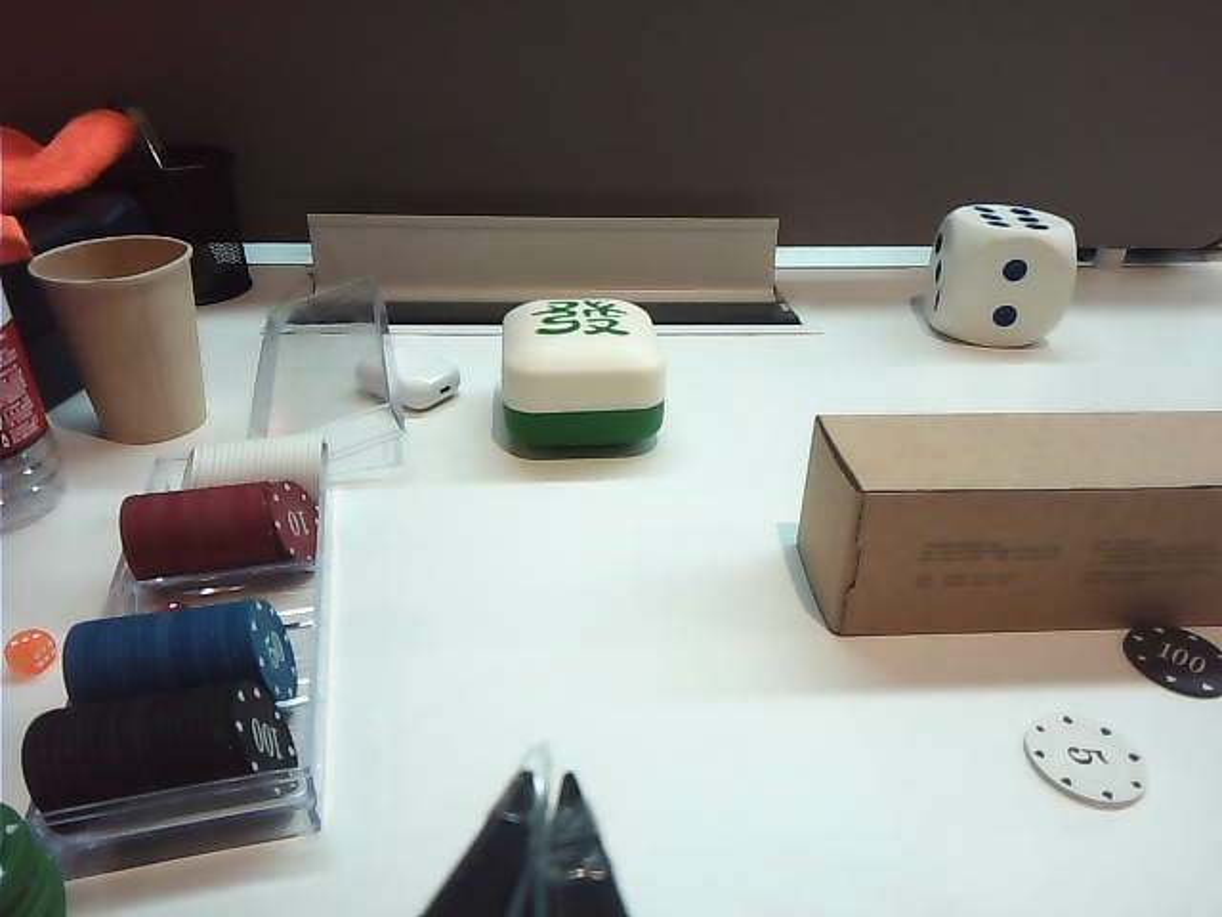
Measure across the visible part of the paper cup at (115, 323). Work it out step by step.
Physical size ≈ 10.8 cm
Endpoints: (108, 237), (126, 441)
Size in the image = sqrt((126 - 108)^2 + (441 - 237)^2) = 205 px
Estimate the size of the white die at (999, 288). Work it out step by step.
Physical size ≈ 10.0 cm
Endpoints: (992, 344), (1011, 206)
Size in the image = sqrt((1011 - 992)^2 + (344 - 206)^2) = 139 px
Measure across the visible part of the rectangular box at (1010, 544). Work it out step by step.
Physical size ≈ 8.7 cm
Endpoints: (1009, 415), (1011, 629)
Size in the image = sqrt((1011 - 1009)^2 + (629 - 415)^2) = 214 px
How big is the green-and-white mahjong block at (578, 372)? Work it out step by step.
Physical size ≈ 8.2 cm
Endpoints: (503, 372), (663, 372)
Size in the image = 663 - 503 = 160 px
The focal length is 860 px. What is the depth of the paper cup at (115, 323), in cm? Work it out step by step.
Distance = focal length * physical size / size in the image = 860 * 10.8 / 205 = 45.3 cm
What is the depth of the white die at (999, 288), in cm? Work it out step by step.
Distance = focal length * physical size / size in the image = 860 * 10.0 / 139 = 61.9 cm
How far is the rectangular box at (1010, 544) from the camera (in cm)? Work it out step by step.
Distance = focal length * physical size / size in the image = 860 * 8.7 / 214 = 35.0 cm
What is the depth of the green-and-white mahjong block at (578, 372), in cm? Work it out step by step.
Distance = focal length * physical size / size in the image = 860 * 8.2 / 160 = 44.1 cm
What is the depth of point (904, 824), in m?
0.270
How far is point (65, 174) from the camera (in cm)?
54.5
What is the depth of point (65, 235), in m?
0.497
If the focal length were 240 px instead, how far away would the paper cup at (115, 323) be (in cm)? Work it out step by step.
Distance = focal length * physical size / size in the image = 240 * 10.8 / 205 = 12.6 cm
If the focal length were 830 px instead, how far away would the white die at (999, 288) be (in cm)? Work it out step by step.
Distance = focal length * physical size / size in the image = 830 * 10.0 / 139 = 59.7 cm
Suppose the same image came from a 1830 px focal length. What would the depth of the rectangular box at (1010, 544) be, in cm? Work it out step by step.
Distance = focal length * physical size / size in the image = 1830 * 8.7 / 214 = 74.4 cm
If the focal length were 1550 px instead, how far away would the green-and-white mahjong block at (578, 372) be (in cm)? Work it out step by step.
Distance = focal length * physical size / size in the image = 1550 * 8.2 / 160 = 79.4 cm
